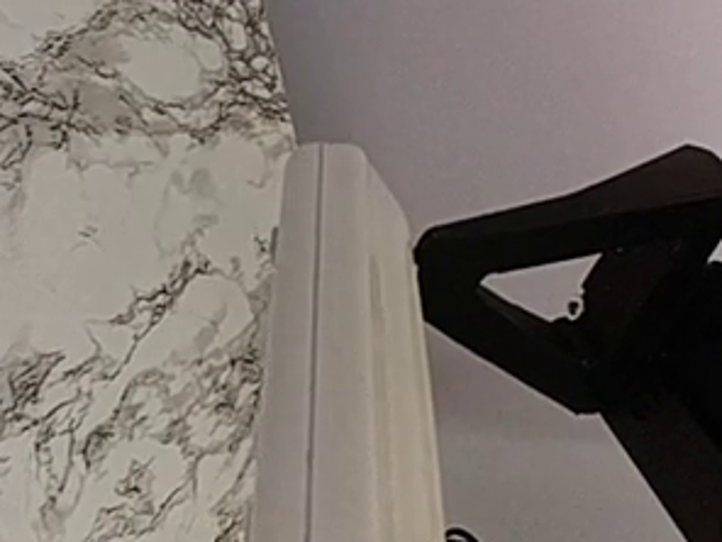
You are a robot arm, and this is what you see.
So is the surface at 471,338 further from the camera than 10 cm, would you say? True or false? true
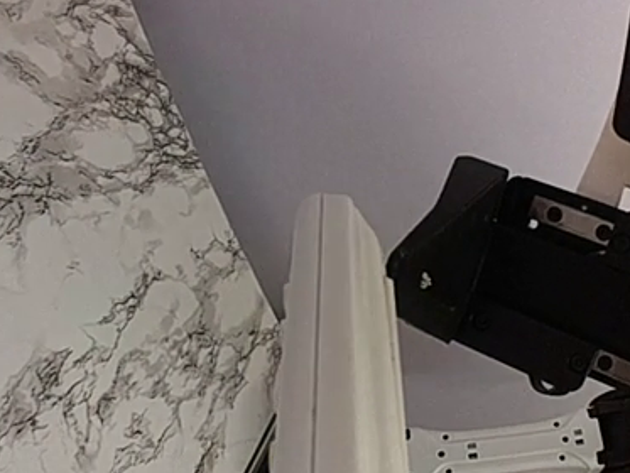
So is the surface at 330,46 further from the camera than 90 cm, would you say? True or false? false
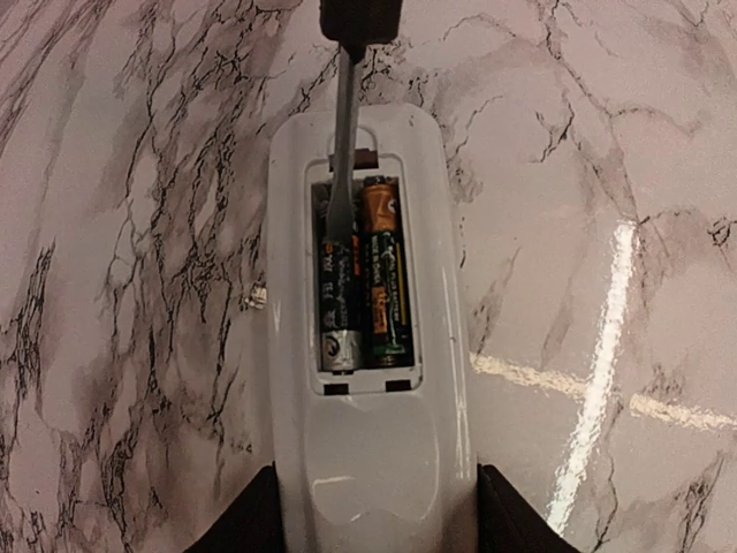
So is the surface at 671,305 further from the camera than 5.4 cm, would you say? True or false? true
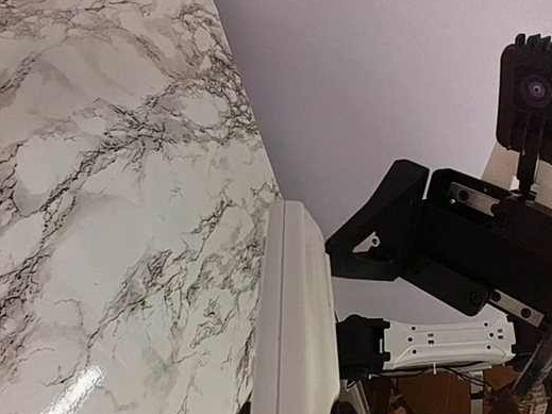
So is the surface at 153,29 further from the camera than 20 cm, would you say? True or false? true
